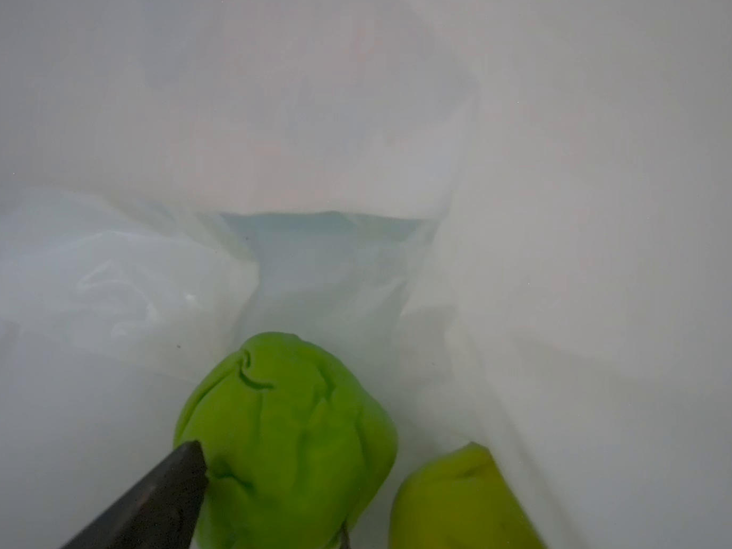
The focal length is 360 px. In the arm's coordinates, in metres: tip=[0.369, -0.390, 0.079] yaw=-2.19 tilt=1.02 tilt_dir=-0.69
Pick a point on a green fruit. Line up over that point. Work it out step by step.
Green fruit: at (293, 449)
Where the gripper would land: (369, 472)
Error right in the picture ≈ -0.022 m
Error up in the picture ≈ 0.005 m
Picture right, in the arm's axes = (cos(yaw), sin(yaw)) = (cos(-2.19), sin(-2.19)) = (-0.580, -0.814)
Picture up, in the arm's axes = (-sin(yaw), cos(yaw)) = (0.814, -0.580)
Move = error right · picture right + error up · picture up = -0.022 · (-0.580, -0.814) + 0.005 · (0.814, -0.580) = (0.017, 0.015) m
New position = tip + move = (0.369, -0.390) + (0.017, 0.015) = (0.386, -0.375) m
Length of the move = √(0.017² + 0.015²) = 0.023 m
Lined up before moving (within 0.02 m)? 0.023 ≥ 0.02, so no
